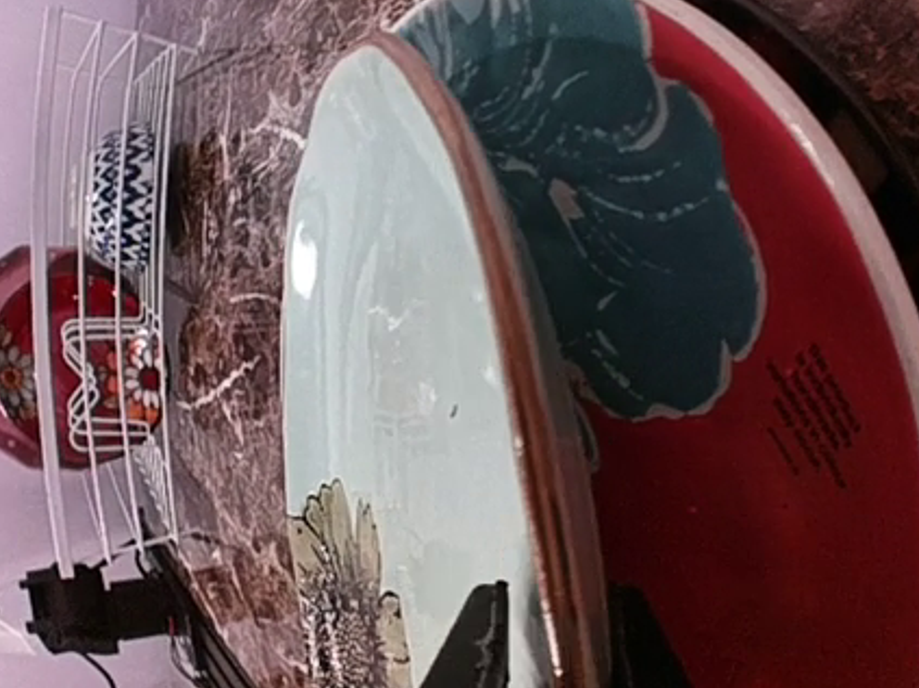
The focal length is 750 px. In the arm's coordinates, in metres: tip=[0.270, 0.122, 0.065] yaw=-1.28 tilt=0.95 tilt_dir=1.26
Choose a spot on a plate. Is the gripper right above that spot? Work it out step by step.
Plate: pixel (435, 469)
Going straight down, the gripper lands at: (709, 551)
Error right in the image ≈ -0.068 m
Error up in the image ≈ 0.003 m
Image right, in the arm's axes = (cos(yaw), sin(yaw)) = (cos(-1.28), sin(-1.28)) = (0.287, -0.958)
Image up, in the arm's axes = (-sin(yaw), cos(yaw)) = (0.958, 0.287)
Move = error right × image right + error up × image up = -0.068 × (0.287, -0.958) + 0.003 × (0.958, 0.287) = (-0.017, 0.066) m
Goal = tip + move = (0.270, 0.122) + (-0.017, 0.066) = (0.253, 0.188) m
Distance to move = √((-0.017)² + 0.066²) = 0.068 m
Lined up (within 0.02 m)? 0.068 ≥ 0.02, so no
